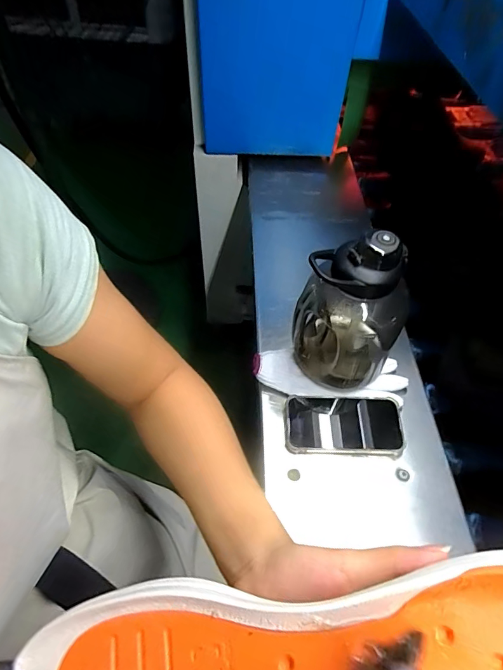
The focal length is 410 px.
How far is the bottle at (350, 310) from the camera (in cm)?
48.5
